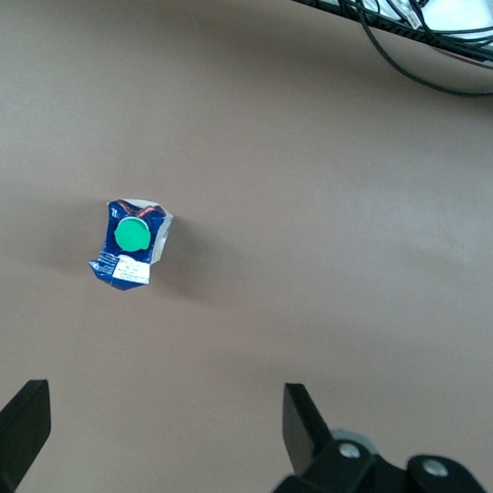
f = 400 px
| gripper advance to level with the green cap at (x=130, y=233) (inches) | 9.3 |
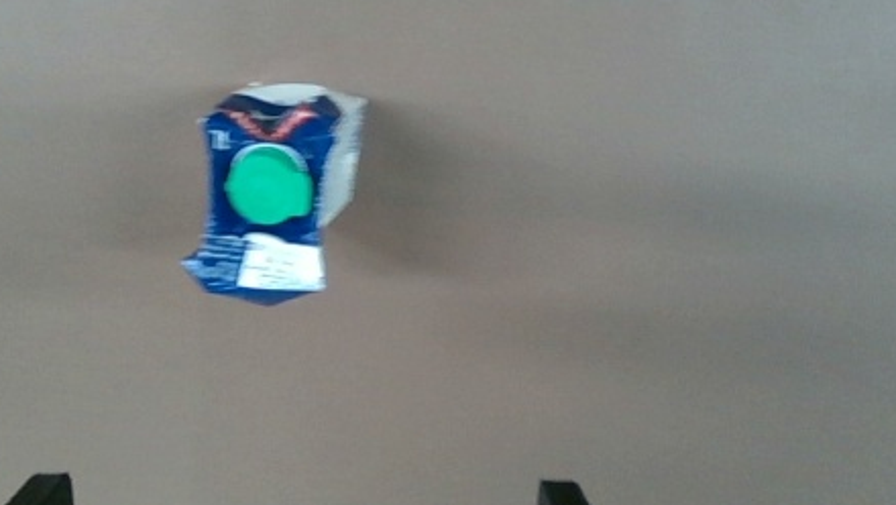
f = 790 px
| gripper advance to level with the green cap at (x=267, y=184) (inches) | 7.1 |
